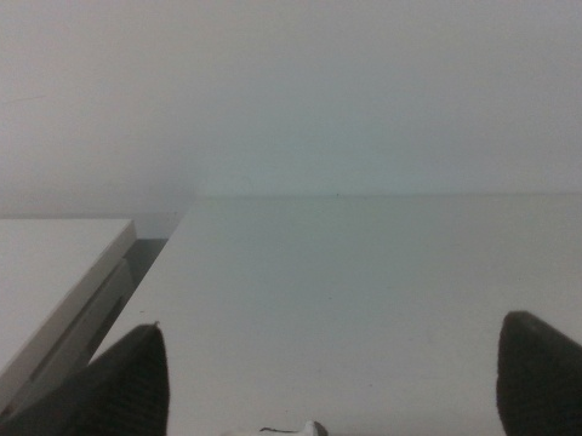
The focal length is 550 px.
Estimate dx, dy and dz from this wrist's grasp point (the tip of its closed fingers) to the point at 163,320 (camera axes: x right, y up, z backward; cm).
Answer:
(-11.4, -5.4, -33.5)

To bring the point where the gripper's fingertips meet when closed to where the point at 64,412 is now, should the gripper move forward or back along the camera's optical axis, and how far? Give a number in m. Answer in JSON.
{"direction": "back", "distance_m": 0.035}

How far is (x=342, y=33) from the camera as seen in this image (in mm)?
564

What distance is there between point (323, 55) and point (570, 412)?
1.740 feet

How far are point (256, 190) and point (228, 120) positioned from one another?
91mm

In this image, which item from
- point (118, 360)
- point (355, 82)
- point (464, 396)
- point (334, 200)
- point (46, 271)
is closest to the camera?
point (118, 360)

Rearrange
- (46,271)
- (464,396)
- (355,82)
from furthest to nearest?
(355,82)
(46,271)
(464,396)

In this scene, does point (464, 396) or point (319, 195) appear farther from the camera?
point (319, 195)

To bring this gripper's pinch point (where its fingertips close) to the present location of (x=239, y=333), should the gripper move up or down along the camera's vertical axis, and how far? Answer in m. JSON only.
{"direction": "down", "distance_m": 0.061}

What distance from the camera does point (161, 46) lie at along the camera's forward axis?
593mm

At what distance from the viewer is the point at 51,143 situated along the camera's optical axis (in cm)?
66.0

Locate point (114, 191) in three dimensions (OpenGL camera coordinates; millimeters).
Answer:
(-215, 32, -684)

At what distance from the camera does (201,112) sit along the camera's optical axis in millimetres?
622

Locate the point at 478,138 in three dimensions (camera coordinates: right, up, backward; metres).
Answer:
(0.209, 0.089, -0.604)

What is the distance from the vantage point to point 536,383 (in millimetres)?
98

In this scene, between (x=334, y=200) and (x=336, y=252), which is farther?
(x=334, y=200)

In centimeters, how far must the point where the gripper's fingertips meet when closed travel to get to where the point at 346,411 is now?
25.0

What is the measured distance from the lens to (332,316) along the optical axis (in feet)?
1.44

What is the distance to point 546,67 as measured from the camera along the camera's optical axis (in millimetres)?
558

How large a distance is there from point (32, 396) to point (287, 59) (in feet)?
1.28

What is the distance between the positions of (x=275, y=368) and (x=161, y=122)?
0.35m

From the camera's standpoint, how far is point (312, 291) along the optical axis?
47.2 cm

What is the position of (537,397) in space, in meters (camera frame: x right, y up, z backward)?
(0.045, -0.033, -0.097)

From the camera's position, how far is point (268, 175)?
65.0 cm

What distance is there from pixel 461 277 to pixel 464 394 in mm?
143

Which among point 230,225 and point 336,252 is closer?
point 336,252

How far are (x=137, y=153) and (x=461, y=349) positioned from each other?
435mm
